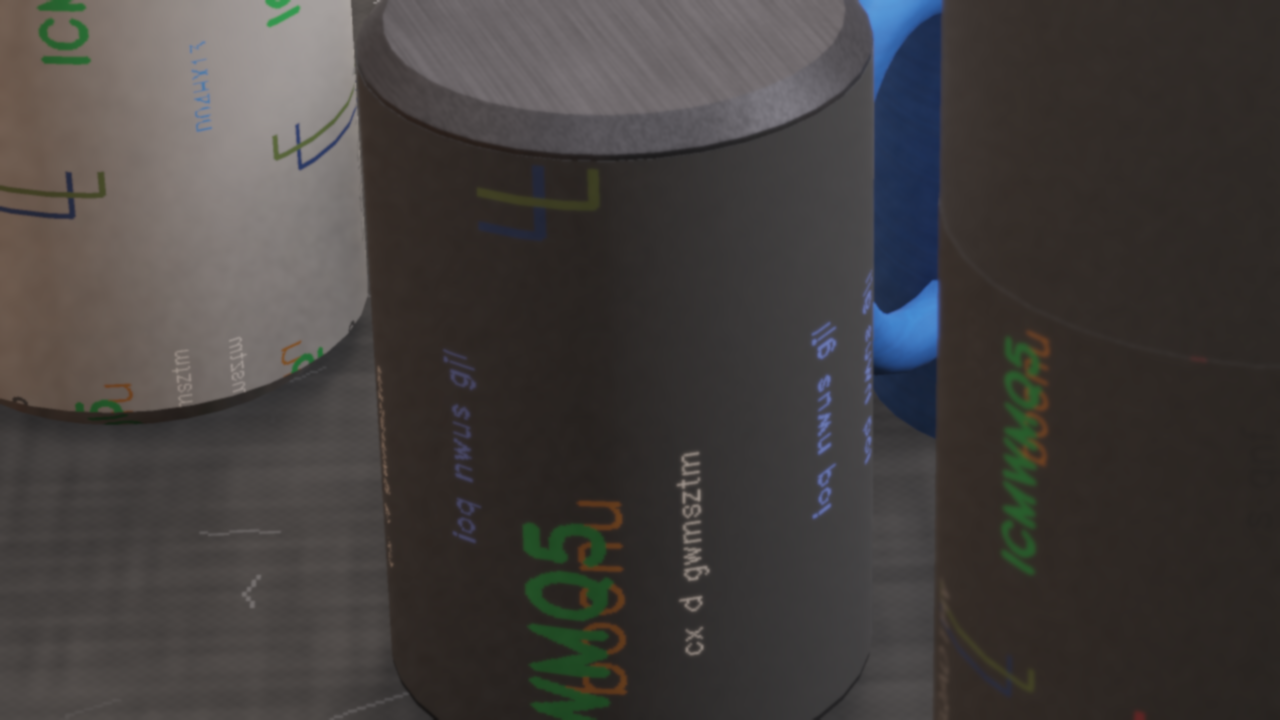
**Question:** What depth would a depth sensor at the camera report for pixel (700, 9)?
Options: 25 centimetres | 64 centimetres | 103 centimetres | 40 centimetres
**Answer:** 64 centimetres

**Question:** i need the depth for pixel (1230, 408)
Options: 47 centimetres | 27 centimetres | 83 centimetres | 16 centimetres
**Answer:** 47 centimetres

**Question:** Which is closest to the camera between pixel (510, 115) and pixel (167, 197)?
Options: pixel (167, 197) | pixel (510, 115)
**Answer:** pixel (510, 115)

**Question:** Looking at this photo, what's the depth of pixel (467, 701)?
Options: 131 centimetres | 67 centimetres
**Answer:** 67 centimetres

**Question:** how far between pixel (700, 9) and pixel (510, 115)
Options: 8 centimetres | 4 centimetres
**Answer:** 4 centimetres

**Question:** I want to know how far pixel (167, 197) is from pixel (467, 701).
Options: 39 centimetres | 12 centimetres | 70 centimetres | 21 centimetres
**Answer:** 12 centimetres

**Question:** In this picture, how far from the camera is pixel (579, 90)?
Options: 16 centimetres | 32 centimetres | 62 centimetres
**Answer:** 62 centimetres

**Question:** What's the range from the camera to pixel (598, 262)?
Options: 115 centimetres | 62 centimetres | 390 centimetres | 211 centimetres
**Answer:** 62 centimetres

